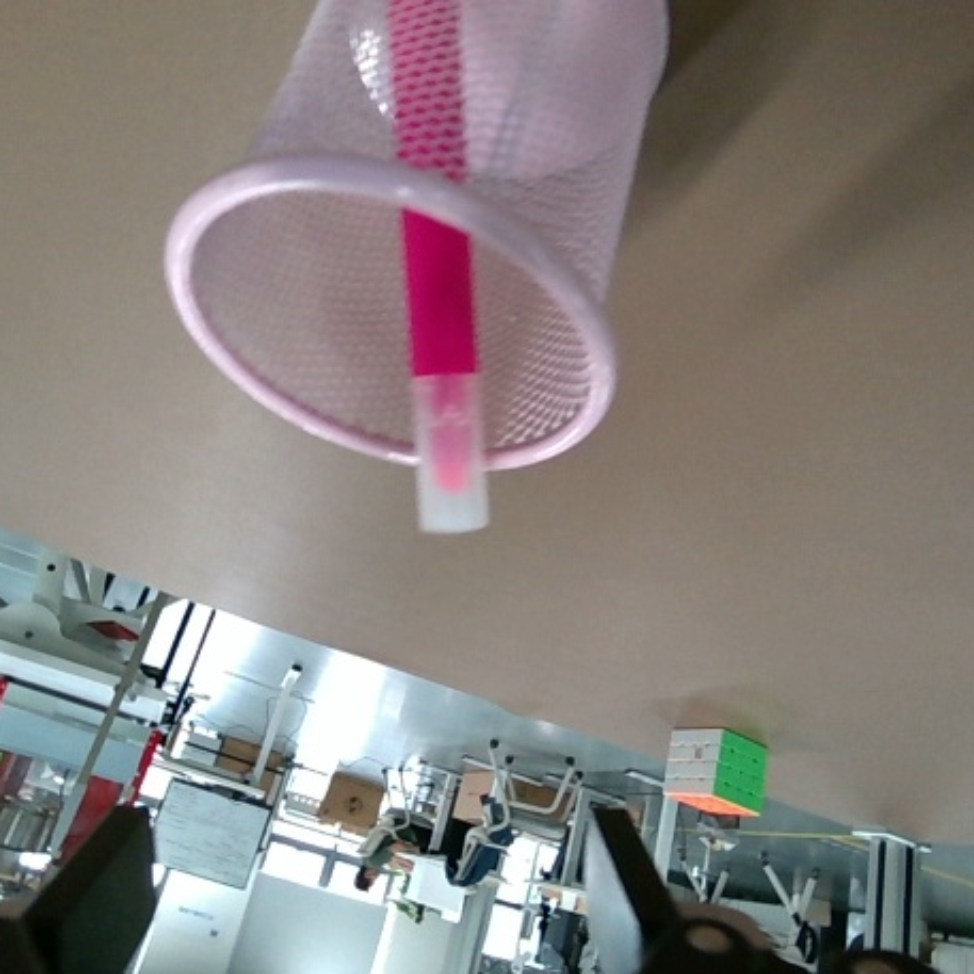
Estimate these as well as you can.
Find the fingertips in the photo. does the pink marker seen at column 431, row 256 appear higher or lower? Higher
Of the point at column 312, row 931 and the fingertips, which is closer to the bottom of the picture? The point at column 312, row 931
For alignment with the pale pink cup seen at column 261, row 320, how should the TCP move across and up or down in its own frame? 24mm to the left, then 103mm up
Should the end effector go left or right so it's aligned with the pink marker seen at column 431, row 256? Right
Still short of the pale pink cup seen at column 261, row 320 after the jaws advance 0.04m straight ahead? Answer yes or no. No
